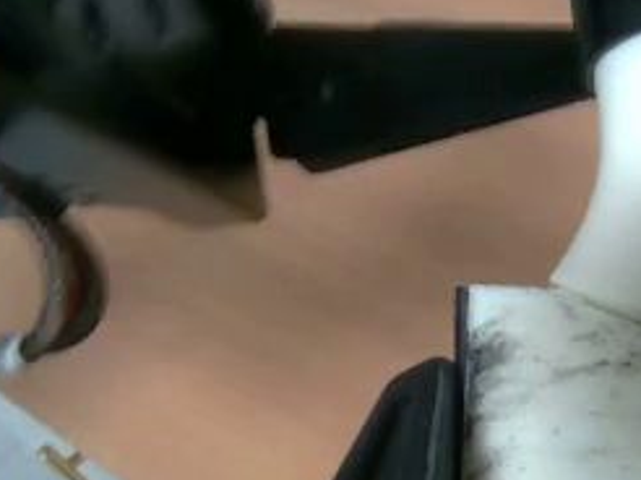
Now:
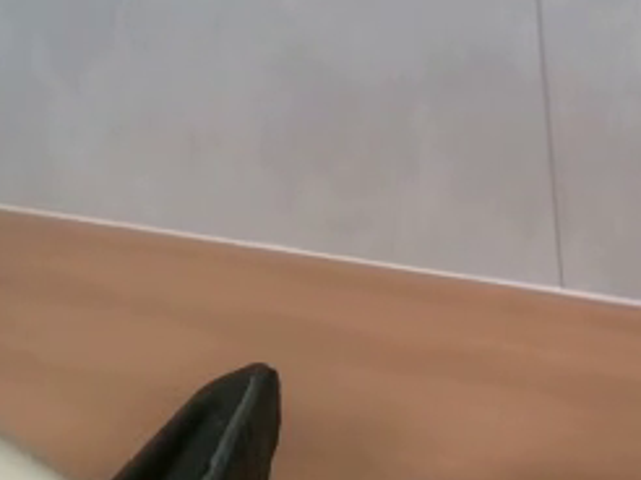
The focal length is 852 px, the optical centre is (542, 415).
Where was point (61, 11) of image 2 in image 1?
out of view
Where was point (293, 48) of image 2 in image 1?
out of view
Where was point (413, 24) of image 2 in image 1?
out of view
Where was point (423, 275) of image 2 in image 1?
out of view
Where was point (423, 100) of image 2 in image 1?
out of view
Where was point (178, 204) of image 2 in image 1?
out of view
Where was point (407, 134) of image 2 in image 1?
out of view
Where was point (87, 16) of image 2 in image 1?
out of view
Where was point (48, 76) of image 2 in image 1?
out of view
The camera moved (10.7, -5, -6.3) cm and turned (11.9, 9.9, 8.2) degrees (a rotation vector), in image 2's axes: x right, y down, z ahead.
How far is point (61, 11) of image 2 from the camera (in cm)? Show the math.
Match in image 1: out of view, so can't triangulate
Estimated depth ~ 79.3 cm
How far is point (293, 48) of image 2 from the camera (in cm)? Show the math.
Match in image 1: out of view, so can't triangulate
Estimated depth ~ 72.9 cm
